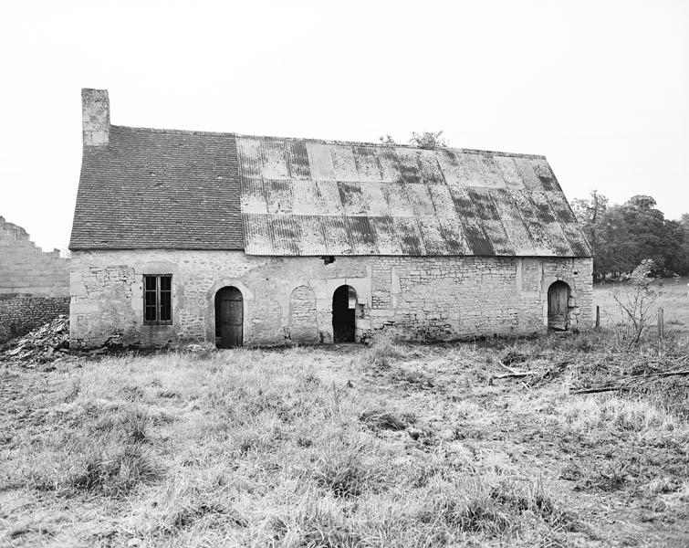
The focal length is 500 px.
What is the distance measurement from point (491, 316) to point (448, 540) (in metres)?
13.3

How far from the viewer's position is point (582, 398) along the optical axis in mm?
8938

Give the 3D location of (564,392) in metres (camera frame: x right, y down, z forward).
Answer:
(4.12, 2.21, 9.35)

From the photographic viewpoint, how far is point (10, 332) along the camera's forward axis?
17.6m

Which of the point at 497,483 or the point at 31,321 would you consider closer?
the point at 497,483

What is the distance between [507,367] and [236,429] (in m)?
7.07

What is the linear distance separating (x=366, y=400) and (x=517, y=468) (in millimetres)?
3422

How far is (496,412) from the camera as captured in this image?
8.63 m

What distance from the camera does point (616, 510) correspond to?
5.21m

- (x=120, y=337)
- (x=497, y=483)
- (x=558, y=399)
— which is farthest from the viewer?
(x=120, y=337)

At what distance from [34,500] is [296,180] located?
1329 cm

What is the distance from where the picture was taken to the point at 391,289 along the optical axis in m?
16.2

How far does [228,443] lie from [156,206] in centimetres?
1058

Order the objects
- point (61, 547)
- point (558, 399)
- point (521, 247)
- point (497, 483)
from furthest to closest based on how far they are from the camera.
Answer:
point (521, 247), point (558, 399), point (497, 483), point (61, 547)

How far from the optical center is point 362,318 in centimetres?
1600

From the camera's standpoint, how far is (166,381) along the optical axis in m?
10.2

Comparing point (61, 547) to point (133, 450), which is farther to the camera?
point (133, 450)

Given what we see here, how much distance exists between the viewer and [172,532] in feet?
14.8

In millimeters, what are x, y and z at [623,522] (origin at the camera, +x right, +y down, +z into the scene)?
(2769, 2466, 4953)

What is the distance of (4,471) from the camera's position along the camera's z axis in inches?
229

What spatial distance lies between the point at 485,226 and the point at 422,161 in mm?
3698

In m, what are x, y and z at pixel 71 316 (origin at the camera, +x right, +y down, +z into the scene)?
(-7.65, 1.19, 14.00)

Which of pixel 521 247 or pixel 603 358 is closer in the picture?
pixel 603 358
